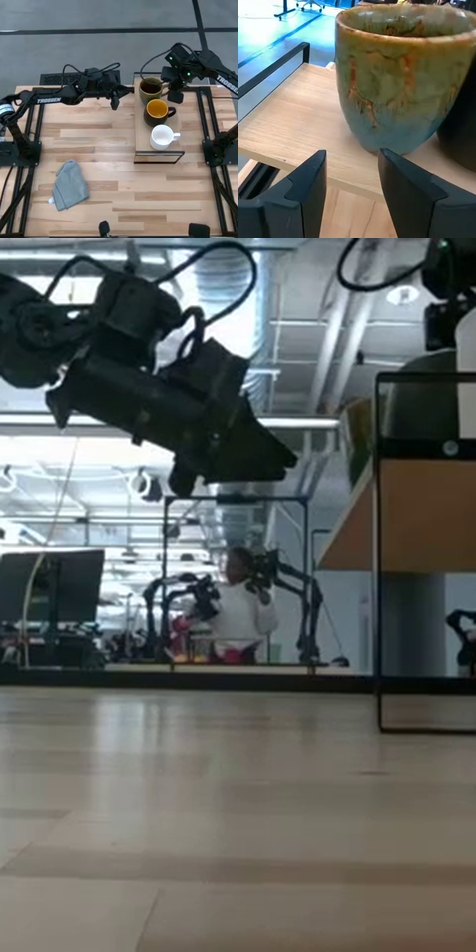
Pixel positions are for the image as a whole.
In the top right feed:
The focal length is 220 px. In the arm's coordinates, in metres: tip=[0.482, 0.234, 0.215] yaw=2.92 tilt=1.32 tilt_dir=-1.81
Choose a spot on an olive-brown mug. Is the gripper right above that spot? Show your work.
Olive-brown mug: at (409, 73)
Spot straight below the gripper: (339, 223)
Offset right in the image ~ 0.032 m
Offset up in the image ~ 0.037 m
Image right, in the arm's axes = (cos(yaw), sin(yaw)) = (cos(2.92), sin(2.92)) = (-0.976, 0.220)
Image up, in the arm's axes = (-sin(yaw), cos(yaw)) = (-0.220, -0.976)
Move = offset right * image right + offset up * image up = 0.032 * (-0.976, 0.220) + 0.037 * (-0.220, -0.976) = (-0.039, -0.029) m
Target = tip + move = (0.482, 0.234) + (-0.039, -0.029) = (0.443, 0.205) m
Length of the move = sqrt((-0.039)**2 + (-0.029)**2) = 0.049 m
Lined up (within 0.02 m)? 0.049 >= 0.02, so no
